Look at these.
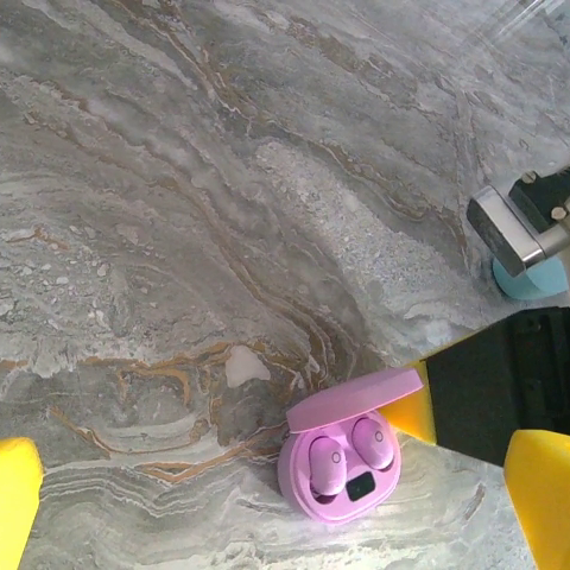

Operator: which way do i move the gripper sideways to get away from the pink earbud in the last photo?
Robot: left
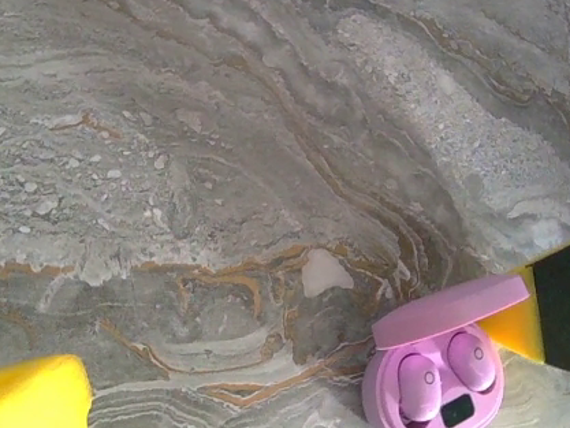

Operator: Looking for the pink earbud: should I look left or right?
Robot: right
